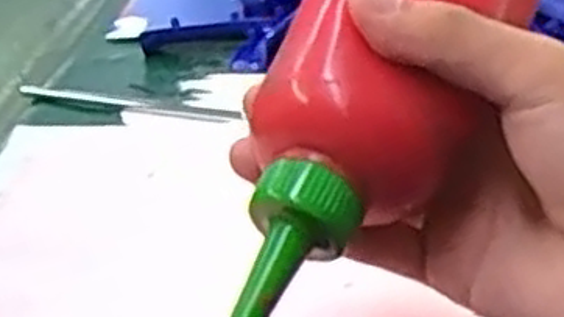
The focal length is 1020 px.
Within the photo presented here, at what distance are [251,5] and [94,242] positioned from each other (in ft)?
0.918

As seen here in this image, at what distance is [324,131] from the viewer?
0.917 feet

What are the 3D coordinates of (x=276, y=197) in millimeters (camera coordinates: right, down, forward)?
(-2, 10, 272)

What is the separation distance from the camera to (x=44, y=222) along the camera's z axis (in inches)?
18.69

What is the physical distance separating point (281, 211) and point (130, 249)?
0.194 m

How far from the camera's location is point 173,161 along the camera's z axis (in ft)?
1.700

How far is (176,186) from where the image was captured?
0.494m

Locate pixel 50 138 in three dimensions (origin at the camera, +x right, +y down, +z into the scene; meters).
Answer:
(-0.127, -0.011, 0.550)

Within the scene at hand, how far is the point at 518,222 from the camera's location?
12.20 inches

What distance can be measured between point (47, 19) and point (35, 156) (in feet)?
0.889

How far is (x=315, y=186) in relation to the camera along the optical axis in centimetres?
27.0

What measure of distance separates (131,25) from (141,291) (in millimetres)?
316

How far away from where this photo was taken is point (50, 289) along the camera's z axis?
16.73 inches

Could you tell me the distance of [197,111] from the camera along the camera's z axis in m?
0.580

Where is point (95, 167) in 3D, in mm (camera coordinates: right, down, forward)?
(-96, 5, 520)

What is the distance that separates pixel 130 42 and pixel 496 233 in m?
0.418

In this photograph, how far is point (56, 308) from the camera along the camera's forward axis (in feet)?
1.353
